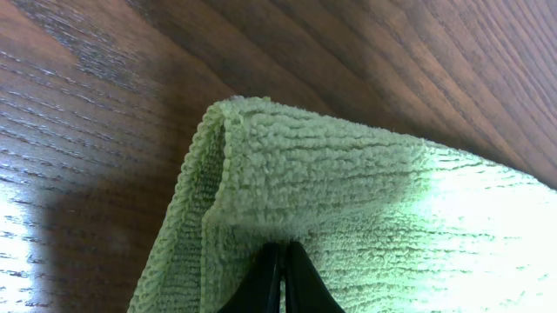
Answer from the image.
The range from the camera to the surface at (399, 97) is 12 cm.
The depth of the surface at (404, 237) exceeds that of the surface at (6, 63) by 6 cm.
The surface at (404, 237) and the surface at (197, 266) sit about 9 cm from each other.
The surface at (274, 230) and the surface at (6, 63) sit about 8 cm from each other.
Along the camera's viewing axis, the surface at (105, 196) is 8 cm out.
